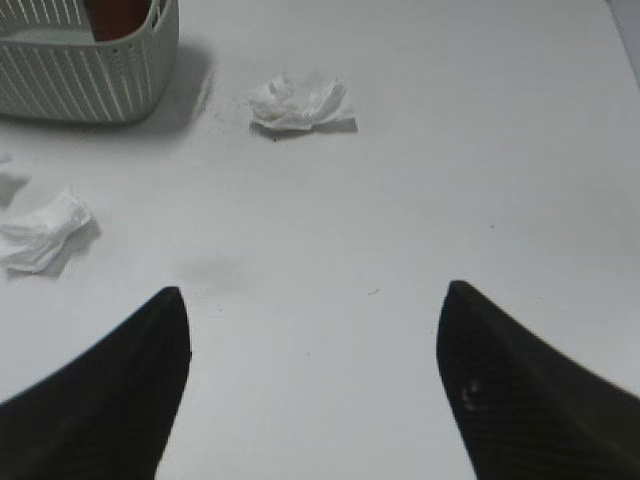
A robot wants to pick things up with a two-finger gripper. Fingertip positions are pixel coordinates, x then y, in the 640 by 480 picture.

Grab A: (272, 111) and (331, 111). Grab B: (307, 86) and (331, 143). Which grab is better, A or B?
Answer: B

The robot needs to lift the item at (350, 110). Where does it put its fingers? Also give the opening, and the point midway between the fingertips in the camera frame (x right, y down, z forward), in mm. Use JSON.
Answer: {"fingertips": [[297, 91], [306, 132]], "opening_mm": 55, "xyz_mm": [-19, -103, 456]}

